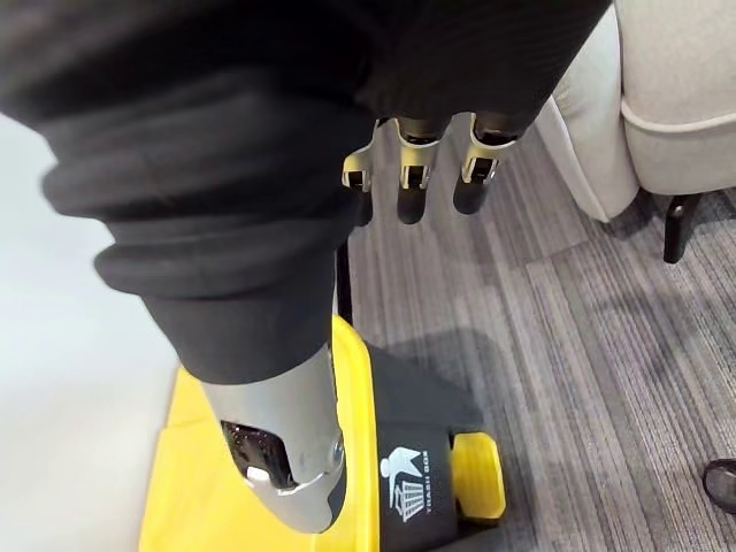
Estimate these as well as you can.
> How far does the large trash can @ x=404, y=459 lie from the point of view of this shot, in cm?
Roughly 34.2 centimeters
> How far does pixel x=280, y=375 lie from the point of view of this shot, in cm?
Roughly 6.7 centimeters
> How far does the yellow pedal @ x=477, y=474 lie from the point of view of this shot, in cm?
Roughly 49.1 centimeters
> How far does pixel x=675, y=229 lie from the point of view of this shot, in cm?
Roughly 44.4 centimeters
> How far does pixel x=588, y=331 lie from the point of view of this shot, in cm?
Roughly 51.6 centimeters
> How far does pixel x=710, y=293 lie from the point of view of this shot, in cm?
Roughly 44.8 centimeters
